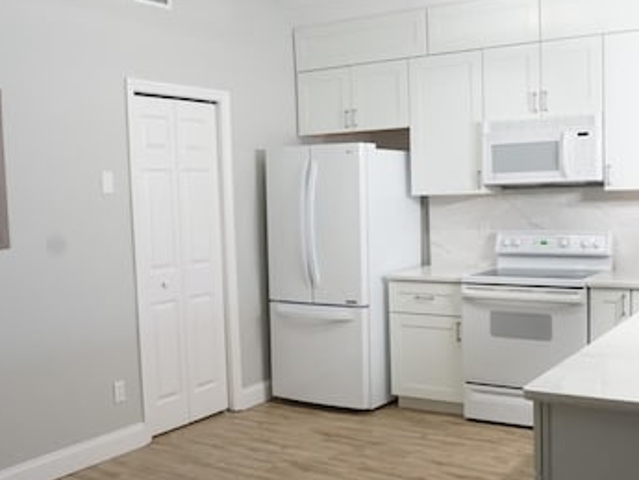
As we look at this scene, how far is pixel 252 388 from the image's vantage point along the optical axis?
5.14 m

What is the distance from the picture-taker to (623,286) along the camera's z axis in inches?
159

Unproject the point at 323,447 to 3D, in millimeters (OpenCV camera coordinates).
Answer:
(22, 1129, 4239)

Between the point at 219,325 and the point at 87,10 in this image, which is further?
the point at 219,325

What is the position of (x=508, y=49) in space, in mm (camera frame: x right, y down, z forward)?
(1131, -1138, 4667)

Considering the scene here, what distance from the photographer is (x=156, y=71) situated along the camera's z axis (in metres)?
4.47

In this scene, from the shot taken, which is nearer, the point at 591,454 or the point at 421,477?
the point at 591,454

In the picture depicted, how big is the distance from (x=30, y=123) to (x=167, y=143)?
2.93 feet

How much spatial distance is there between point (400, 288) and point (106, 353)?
1795 millimetres

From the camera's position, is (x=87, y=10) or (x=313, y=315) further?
(x=313, y=315)

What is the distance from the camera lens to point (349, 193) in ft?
15.7

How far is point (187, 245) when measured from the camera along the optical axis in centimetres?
471

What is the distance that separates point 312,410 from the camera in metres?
5.00

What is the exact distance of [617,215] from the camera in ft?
15.1

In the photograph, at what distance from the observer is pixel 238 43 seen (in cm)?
505

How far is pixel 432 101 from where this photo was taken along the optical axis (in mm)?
4955

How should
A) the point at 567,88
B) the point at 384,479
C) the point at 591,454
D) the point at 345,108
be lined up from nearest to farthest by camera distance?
the point at 591,454
the point at 384,479
the point at 567,88
the point at 345,108

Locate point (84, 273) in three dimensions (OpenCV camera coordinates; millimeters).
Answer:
(-1187, 172, 4065)

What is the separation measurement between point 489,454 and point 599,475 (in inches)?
81.8

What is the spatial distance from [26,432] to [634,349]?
2822 mm

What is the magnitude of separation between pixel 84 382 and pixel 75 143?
3.96ft

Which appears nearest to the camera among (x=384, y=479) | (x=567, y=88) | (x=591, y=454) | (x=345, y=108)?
(x=591, y=454)

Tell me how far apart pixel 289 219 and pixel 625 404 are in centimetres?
334
